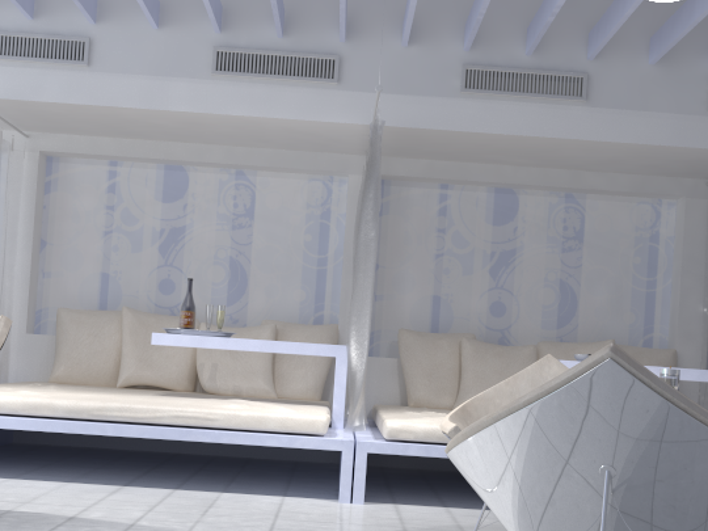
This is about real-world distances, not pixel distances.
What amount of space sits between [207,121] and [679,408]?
4.69m

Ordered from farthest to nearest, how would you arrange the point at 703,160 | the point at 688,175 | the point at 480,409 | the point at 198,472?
the point at 688,175 → the point at 703,160 → the point at 198,472 → the point at 480,409

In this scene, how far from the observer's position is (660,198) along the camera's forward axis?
779 cm

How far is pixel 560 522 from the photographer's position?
2.76 meters

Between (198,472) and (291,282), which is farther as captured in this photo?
(291,282)

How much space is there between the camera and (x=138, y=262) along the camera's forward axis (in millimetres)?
7721

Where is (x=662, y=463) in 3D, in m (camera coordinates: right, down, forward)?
(0.70, 0.45, 2.61)

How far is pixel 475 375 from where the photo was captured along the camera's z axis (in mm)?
7275

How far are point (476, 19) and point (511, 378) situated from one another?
2.10 metres

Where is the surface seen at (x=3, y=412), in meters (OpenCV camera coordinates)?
(-1.65, 0.69, 5.46)

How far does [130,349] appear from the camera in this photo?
7270 millimetres

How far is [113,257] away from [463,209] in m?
2.34

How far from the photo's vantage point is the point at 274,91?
21.7 ft

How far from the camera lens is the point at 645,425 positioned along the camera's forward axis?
258 centimetres

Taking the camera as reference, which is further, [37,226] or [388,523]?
[37,226]

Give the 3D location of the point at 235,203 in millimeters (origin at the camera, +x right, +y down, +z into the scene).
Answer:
(-787, -406, 7759)

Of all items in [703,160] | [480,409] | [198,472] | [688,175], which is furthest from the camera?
[688,175]

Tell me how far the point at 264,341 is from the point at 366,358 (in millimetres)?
889

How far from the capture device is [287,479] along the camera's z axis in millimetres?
6308

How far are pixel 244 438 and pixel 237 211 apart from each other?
103 inches

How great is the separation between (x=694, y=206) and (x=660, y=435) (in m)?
5.30

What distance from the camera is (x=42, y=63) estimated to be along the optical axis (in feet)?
21.7

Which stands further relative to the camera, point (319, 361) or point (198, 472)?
point (319, 361)
